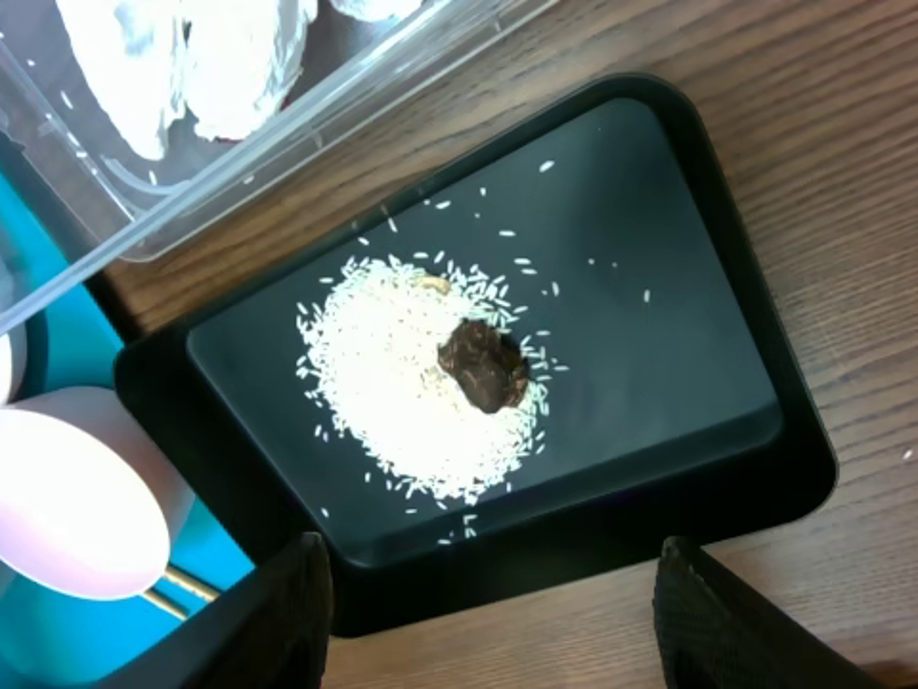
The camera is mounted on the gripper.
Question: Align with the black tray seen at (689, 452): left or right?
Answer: right

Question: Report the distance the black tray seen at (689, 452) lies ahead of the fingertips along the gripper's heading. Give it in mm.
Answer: ~170 millimetres

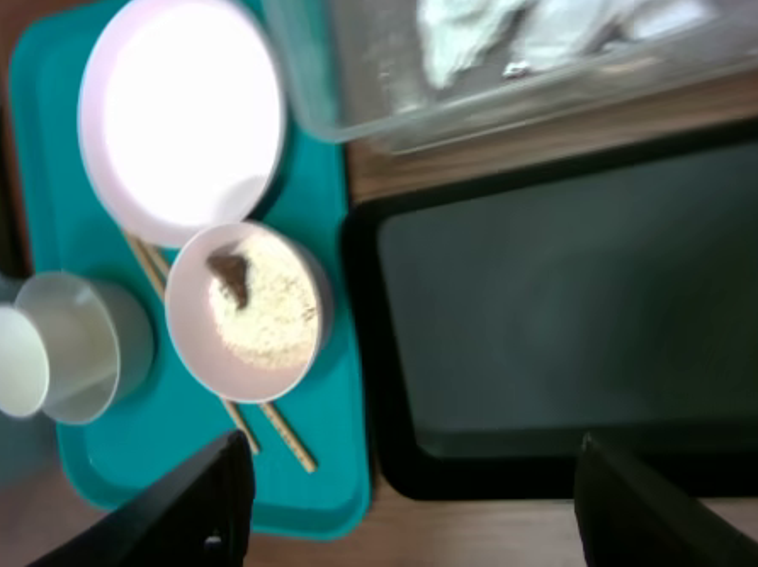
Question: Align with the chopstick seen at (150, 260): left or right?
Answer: left

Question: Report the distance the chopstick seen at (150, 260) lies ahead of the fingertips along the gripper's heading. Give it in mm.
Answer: ~325 millimetres

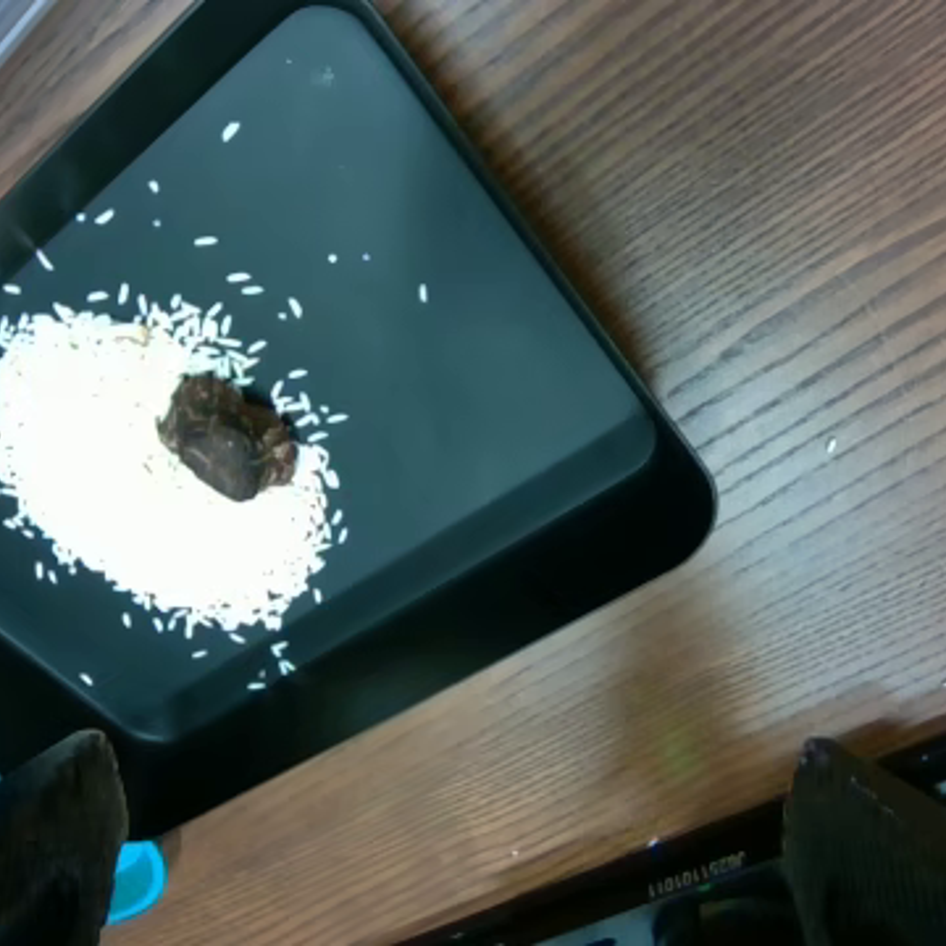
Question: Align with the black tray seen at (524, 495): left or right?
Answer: right

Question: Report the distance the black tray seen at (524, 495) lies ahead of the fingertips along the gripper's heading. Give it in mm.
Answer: ~184 millimetres

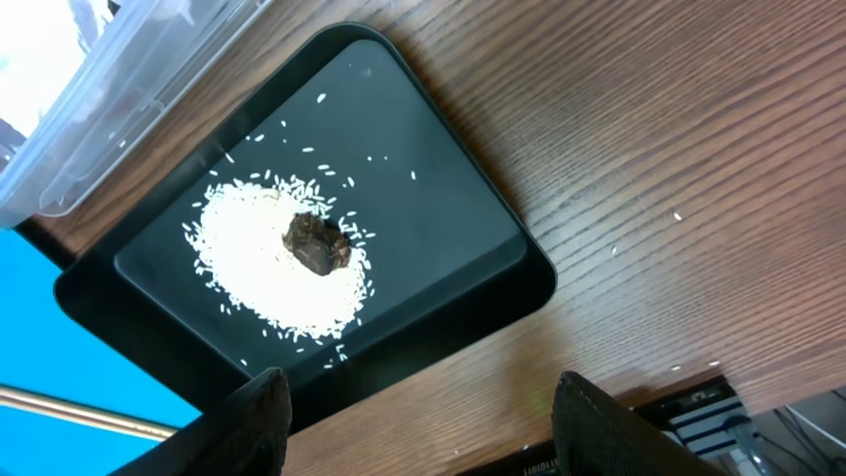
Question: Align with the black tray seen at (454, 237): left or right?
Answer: right

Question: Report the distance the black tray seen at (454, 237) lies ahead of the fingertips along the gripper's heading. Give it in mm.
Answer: ~178 millimetres

